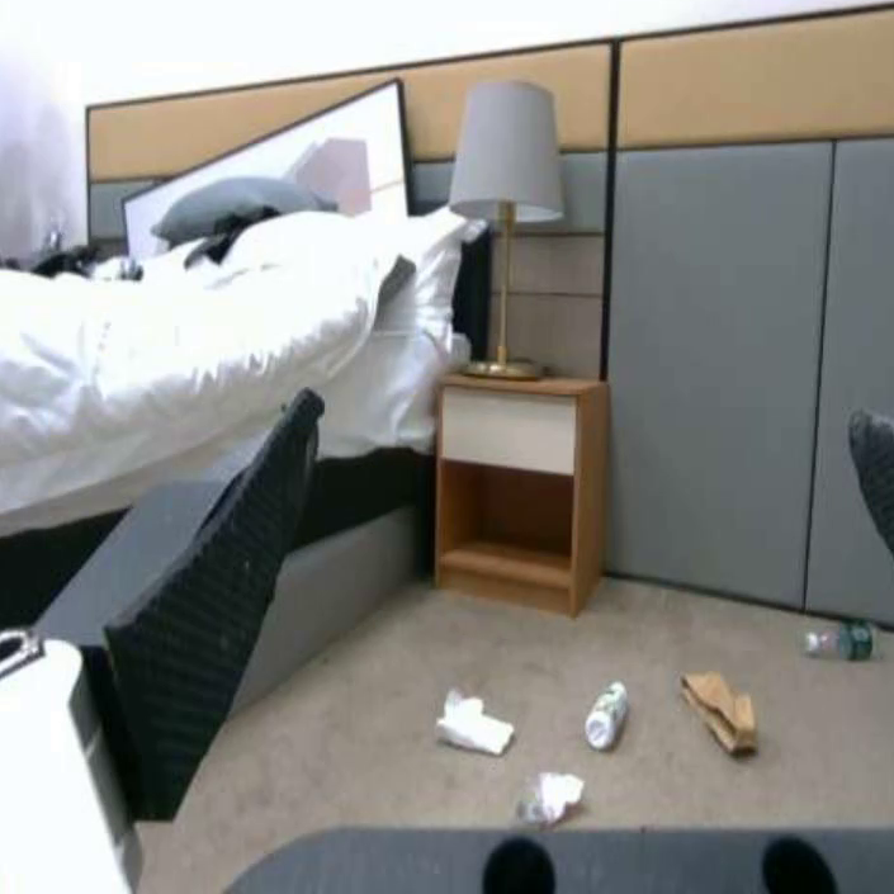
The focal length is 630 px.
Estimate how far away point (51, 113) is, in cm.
243.4
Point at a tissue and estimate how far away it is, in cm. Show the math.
Position in the image: (474, 724)
Edge pixels: (441, 713), (513, 738)
Size in the image = √((513 − 441)² + (738 − 713)²) = 76 px
True size ≈ 13.0 cm
Depth = focal length × true size / size in the image = 630 × 13.0 / 76 = 107.8 cm
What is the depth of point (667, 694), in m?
1.176
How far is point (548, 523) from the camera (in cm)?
171.0
